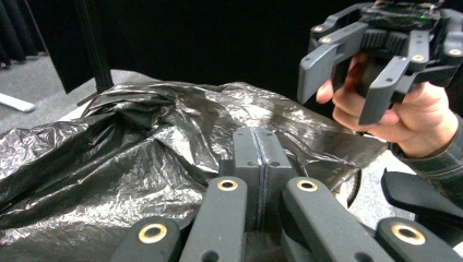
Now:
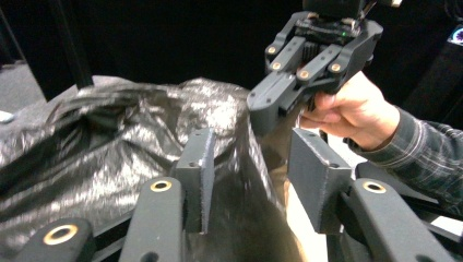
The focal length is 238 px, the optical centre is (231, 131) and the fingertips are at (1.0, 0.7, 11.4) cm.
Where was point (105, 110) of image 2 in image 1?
[140, 107]
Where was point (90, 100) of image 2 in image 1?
[126, 95]
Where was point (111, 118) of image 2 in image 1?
[146, 116]
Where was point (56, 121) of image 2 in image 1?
[90, 116]
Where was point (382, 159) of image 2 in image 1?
[430, 169]
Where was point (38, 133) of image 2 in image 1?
[72, 127]
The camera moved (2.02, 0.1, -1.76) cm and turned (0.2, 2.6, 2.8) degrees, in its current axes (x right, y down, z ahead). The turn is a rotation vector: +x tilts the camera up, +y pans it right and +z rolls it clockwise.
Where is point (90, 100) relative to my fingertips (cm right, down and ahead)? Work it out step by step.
Match in image 1: (126, 95)
Lens distortion: small, but there's too little parallax to triangulate reliably
Depth ≈ 18.0 cm
Right of the camera = (x − centre x) × depth / focal length = (90 − 231) × 18.0 / 238 = -10.7 cm
Down from the camera = (y − centre y) × depth / focal length = (100 − 131) × 18.0 / 238 = -2.3 cm
From the fingertips = (right, down, depth) − fingertips = (-10.7, -2.3, 18.0) − (1.0, 0.7, 11.4) = (-11.7, -3.0, 6.6) cm
Between the fingers? no
